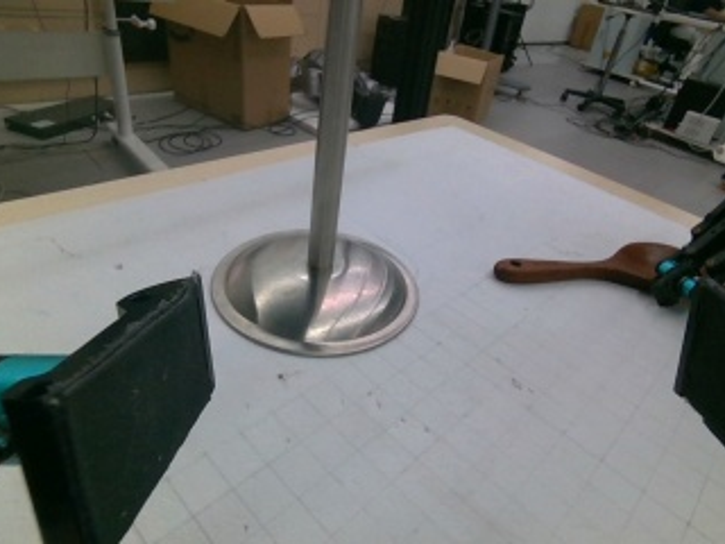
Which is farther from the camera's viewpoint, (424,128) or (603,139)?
(603,139)

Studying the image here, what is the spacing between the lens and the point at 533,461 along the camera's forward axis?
0.263m

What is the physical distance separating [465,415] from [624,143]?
336.6cm

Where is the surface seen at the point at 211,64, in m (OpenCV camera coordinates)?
(-0.692, -0.959, 2.318)

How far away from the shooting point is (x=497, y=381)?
310 mm

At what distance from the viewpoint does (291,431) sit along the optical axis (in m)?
0.264

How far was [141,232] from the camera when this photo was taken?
0.400m

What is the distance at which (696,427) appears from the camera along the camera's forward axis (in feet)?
0.971

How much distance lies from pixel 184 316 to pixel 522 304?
34.1 cm

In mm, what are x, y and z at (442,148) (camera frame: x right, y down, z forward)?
(108, -164, 647)

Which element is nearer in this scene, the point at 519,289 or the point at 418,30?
the point at 519,289

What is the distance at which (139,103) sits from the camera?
248.1 centimetres

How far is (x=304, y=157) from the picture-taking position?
56.2 centimetres

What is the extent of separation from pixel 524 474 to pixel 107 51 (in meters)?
2.036

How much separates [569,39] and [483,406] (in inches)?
209.51

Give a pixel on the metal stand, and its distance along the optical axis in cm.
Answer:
(316, 293), 35.4 cm

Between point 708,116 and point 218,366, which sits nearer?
point 218,366

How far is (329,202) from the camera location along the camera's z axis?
1.060ft
